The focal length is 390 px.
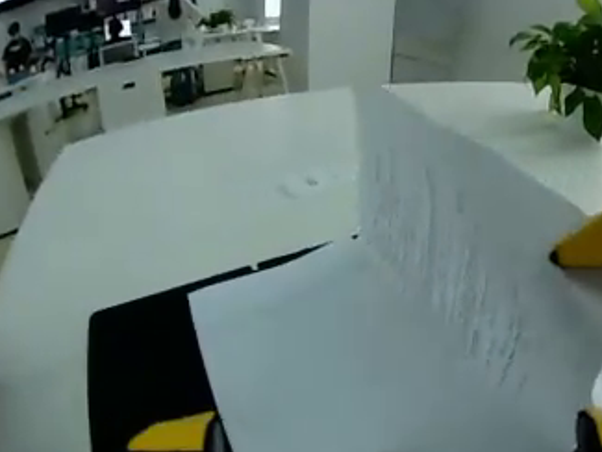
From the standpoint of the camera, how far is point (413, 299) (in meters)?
0.325

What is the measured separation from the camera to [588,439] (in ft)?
0.233

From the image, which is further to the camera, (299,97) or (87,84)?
(87,84)

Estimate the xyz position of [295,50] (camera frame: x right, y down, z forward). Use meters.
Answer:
(-0.101, -1.353, 2.843)

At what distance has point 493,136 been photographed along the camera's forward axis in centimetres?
73.0

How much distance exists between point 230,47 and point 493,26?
1995mm

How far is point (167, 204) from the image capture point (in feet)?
1.782

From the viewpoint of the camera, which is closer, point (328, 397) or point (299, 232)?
point (328, 397)

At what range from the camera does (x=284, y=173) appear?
598 mm

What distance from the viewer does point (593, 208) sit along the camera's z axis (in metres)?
0.454

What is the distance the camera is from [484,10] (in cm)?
246.4

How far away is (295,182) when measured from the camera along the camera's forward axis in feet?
1.861

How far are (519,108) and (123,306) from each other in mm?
1086

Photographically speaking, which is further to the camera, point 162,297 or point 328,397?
point 162,297

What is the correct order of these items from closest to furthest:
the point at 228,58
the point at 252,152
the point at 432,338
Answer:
the point at 432,338, the point at 252,152, the point at 228,58

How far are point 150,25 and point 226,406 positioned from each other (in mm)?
5202

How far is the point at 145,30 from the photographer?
430.1cm

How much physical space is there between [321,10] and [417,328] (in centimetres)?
276.7

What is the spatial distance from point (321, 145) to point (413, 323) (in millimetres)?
454

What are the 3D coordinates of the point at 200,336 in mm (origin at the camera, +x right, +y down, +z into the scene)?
(-90, 92, 323)

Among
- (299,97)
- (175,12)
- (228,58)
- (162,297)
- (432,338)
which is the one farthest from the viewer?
(175,12)

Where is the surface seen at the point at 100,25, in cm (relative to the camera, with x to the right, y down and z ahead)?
(-281.5, -257.2, 418.3)

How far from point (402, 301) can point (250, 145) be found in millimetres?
489
